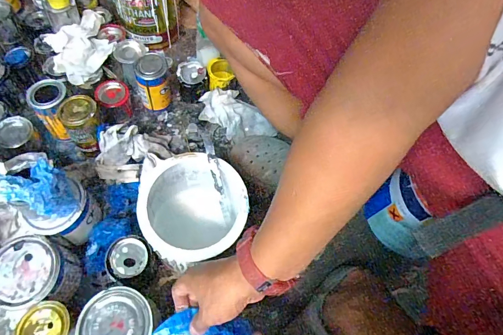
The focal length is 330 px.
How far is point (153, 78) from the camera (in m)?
0.738
